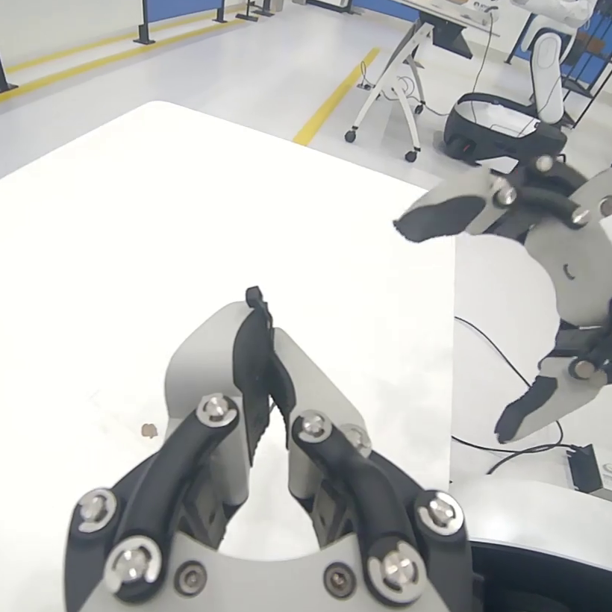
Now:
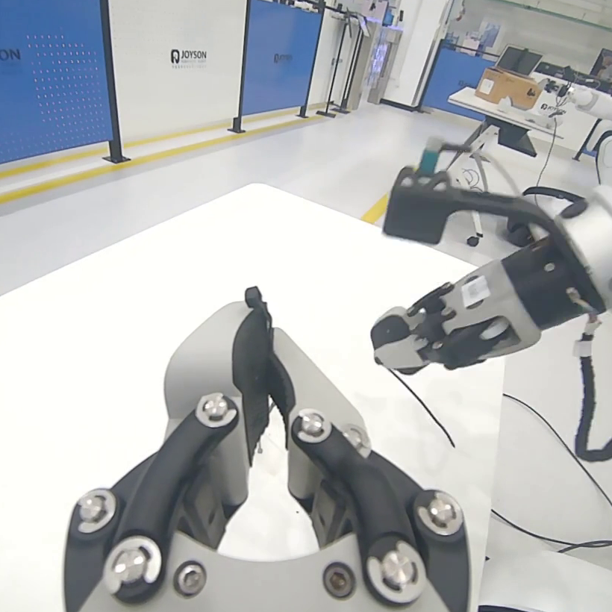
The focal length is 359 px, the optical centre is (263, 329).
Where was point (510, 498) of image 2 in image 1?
[462, 420]
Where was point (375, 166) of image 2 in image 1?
[304, 78]
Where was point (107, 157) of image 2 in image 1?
out of view
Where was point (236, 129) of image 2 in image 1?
[143, 40]
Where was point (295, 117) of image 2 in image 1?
[212, 22]
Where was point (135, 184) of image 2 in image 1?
[27, 116]
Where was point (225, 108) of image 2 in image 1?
[126, 15]
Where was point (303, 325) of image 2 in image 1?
[220, 282]
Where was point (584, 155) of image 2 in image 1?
[517, 57]
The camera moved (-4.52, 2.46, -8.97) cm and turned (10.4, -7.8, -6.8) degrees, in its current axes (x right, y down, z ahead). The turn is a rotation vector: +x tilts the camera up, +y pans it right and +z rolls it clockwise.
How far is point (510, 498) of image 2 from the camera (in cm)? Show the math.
Same point in image 1: (462, 420)
Lens distortion: too large to triangulate
Estimated depth ≈ 101.3 cm
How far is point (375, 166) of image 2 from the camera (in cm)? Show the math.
Same point in image 1: (304, 78)
Lens distortion: too large to triangulate
Estimated depth ≈ 314.1 cm
